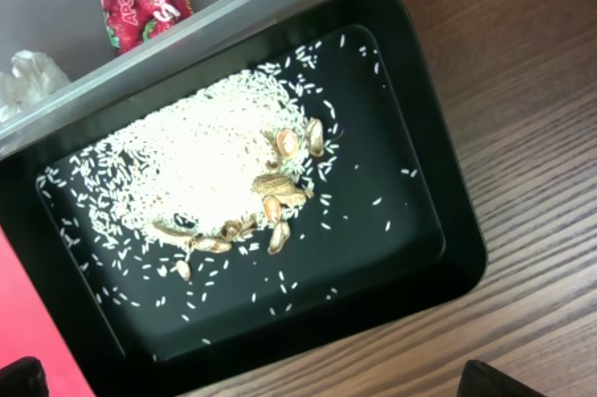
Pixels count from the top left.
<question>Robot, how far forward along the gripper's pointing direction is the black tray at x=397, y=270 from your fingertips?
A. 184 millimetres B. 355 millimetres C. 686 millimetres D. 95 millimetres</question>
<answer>A. 184 millimetres</answer>
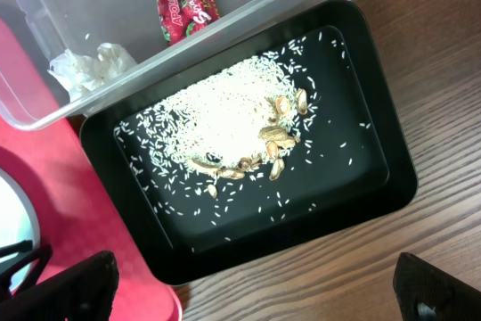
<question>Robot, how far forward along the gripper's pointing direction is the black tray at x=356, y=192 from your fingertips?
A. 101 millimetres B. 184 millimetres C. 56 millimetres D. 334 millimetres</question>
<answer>B. 184 millimetres</answer>
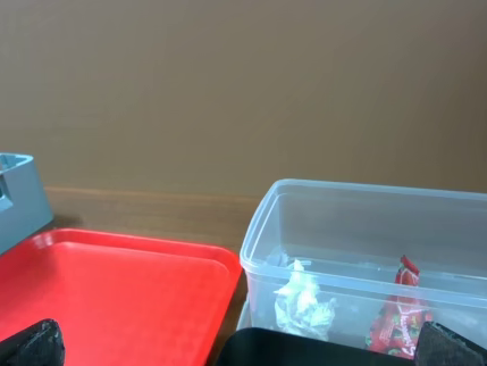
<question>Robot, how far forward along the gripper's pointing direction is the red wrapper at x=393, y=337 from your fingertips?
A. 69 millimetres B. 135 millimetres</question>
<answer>B. 135 millimetres</answer>
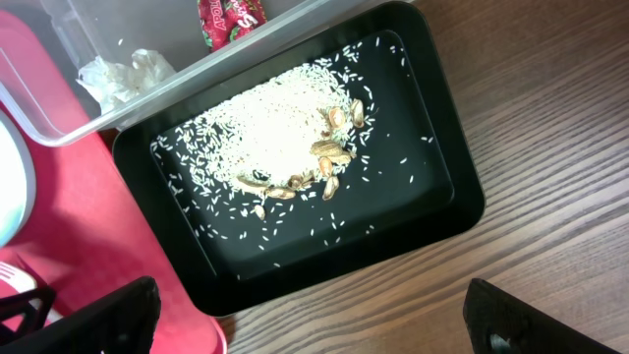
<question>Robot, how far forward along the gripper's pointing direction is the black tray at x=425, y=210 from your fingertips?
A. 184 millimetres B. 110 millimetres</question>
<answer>A. 184 millimetres</answer>
